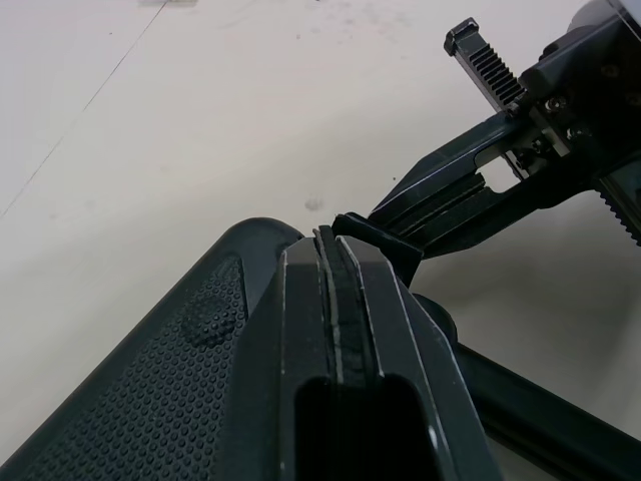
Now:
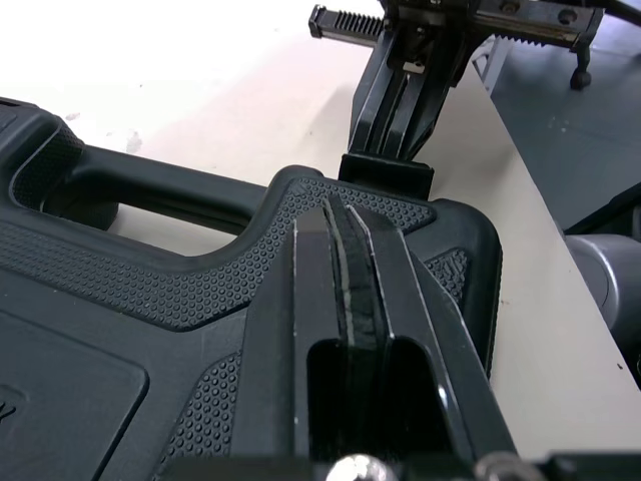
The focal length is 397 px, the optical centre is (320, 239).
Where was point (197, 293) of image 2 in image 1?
moved
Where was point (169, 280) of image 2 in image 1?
moved
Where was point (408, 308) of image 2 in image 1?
on the gripper
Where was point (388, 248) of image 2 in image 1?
on the gripper
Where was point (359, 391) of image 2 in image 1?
on the gripper
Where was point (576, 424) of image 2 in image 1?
out of view
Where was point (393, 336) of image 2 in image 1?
on the gripper
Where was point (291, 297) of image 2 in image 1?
on the gripper
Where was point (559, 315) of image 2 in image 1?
out of view
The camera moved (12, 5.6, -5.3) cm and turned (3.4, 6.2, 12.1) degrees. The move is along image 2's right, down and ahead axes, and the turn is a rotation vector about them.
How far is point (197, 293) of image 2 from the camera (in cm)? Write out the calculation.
Match in image 1: it moved, so can't triangulate
Depth by eye: about 9.0 cm
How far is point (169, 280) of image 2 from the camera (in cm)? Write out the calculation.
Match in image 1: it moved, so can't triangulate
Depth by eye: about 9.3 cm
